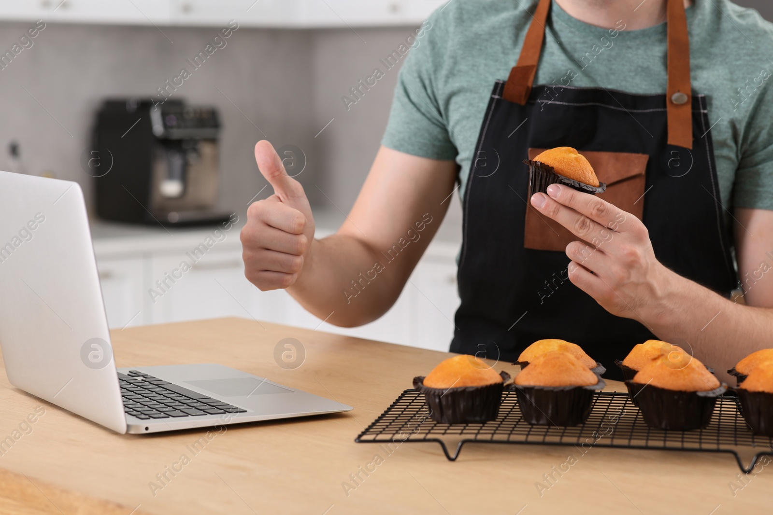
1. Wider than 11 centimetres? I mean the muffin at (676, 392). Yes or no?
no
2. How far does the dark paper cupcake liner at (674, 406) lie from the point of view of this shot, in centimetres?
101.5 centimetres
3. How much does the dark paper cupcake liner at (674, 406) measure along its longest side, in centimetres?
6.3 centimetres
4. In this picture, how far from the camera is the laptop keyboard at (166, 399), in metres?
1.119 metres
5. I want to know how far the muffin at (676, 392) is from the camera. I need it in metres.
1.011 metres
